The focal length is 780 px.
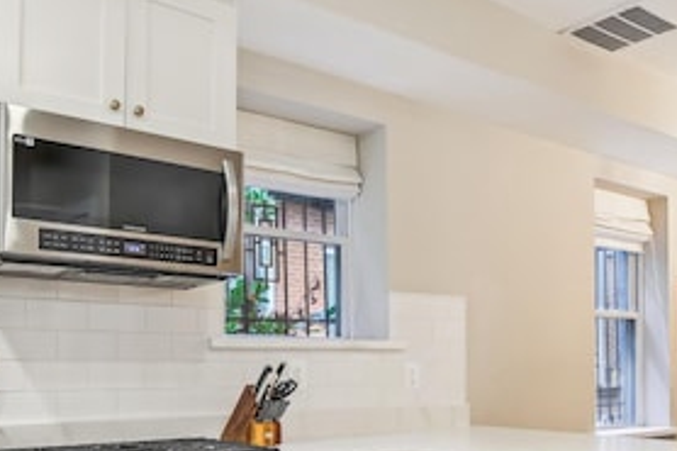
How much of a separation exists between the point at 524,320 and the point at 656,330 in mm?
1519

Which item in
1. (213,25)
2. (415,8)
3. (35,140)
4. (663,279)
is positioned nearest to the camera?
(35,140)

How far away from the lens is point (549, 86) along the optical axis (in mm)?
3505

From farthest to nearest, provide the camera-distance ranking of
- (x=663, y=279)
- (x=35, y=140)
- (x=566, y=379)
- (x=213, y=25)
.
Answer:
1. (x=663, y=279)
2. (x=566, y=379)
3. (x=213, y=25)
4. (x=35, y=140)

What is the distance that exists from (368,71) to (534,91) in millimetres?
766

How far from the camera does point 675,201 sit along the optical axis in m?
5.13

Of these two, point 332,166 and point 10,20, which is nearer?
point 10,20

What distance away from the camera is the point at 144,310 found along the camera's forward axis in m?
2.66

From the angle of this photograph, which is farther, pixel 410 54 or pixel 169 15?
pixel 410 54

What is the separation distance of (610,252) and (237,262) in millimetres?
3324

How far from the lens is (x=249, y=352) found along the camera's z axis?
2.88m

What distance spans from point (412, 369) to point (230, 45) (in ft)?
5.12

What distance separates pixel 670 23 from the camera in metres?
3.57

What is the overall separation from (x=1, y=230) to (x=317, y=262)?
5.39 ft

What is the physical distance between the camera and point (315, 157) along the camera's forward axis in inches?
135

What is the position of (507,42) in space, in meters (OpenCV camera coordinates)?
(0.70, -0.73, 3.37)

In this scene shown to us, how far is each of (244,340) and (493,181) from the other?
1.68 meters

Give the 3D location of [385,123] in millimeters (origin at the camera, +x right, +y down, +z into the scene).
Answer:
(207, -429, 3501)

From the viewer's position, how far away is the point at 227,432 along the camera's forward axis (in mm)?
2626

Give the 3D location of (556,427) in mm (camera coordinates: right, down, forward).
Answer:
(1155, 1073, 4016)

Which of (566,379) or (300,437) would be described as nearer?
(300,437)

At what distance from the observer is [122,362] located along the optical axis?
2.58m

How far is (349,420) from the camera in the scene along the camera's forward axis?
3070 millimetres
